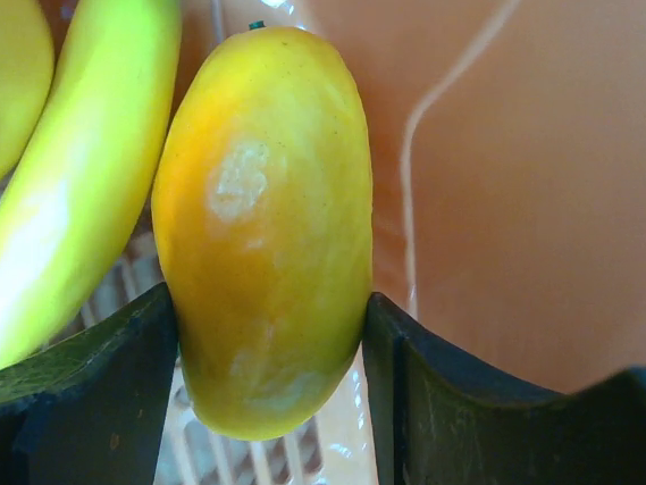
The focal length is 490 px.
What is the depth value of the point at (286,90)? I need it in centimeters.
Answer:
About 10.3 cm
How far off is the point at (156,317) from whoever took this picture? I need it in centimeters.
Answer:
About 11.8 cm
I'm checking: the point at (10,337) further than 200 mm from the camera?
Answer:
No
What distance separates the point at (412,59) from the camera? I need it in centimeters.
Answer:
About 12.9 cm
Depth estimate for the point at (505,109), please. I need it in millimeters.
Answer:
About 113 mm
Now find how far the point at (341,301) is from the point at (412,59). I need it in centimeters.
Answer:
About 6.6 cm
